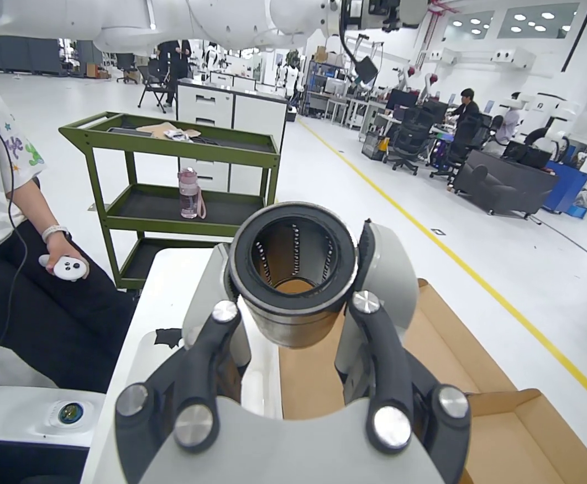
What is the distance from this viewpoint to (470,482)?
0.294 metres

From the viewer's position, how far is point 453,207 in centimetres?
295.5

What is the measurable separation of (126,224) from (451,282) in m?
1.871

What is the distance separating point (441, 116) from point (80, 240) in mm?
4433

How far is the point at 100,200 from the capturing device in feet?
3.105

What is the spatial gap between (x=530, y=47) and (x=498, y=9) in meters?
1.129

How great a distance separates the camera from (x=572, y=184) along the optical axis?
3.096 metres

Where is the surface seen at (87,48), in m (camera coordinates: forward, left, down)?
(4.749, 3.837, -3.584)

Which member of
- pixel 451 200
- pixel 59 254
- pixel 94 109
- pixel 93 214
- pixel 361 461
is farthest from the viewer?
pixel 94 109

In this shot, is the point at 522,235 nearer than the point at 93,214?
No

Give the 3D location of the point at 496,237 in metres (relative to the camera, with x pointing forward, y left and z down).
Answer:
(2.442, -1.989, -0.043)

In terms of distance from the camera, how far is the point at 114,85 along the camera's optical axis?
4.910m

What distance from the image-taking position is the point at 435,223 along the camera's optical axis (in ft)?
8.208

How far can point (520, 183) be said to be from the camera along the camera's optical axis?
275.3cm

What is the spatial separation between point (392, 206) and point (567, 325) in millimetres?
1655

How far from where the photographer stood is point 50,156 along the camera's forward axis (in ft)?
7.748

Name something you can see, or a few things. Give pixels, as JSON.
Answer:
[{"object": "cylindrical bearing", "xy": [294, 279]}]
